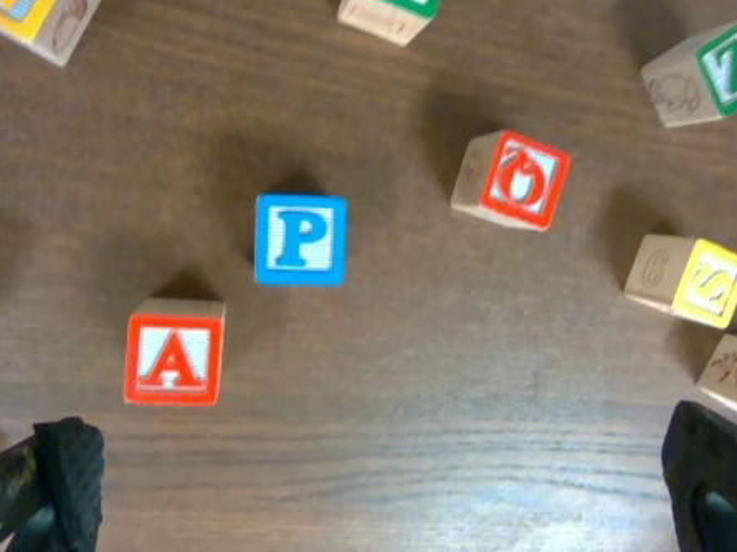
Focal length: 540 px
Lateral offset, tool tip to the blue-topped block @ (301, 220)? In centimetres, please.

2.2 cm left.

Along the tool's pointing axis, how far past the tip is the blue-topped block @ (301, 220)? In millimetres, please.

100 mm.

